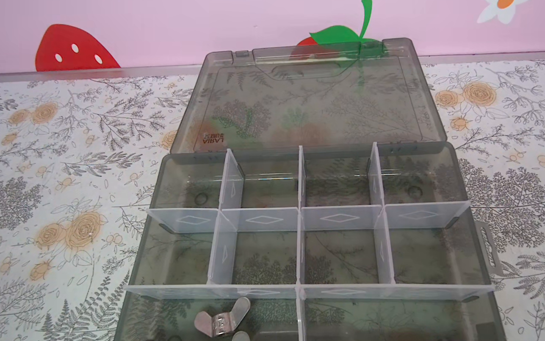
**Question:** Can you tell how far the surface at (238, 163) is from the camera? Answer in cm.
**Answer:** 31.6 centimetres

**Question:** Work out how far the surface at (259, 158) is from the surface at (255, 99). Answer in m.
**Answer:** 0.129 metres

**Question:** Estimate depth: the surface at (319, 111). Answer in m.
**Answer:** 0.378 metres

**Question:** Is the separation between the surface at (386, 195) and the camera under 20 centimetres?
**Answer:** no

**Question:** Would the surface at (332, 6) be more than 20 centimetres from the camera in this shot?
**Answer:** yes

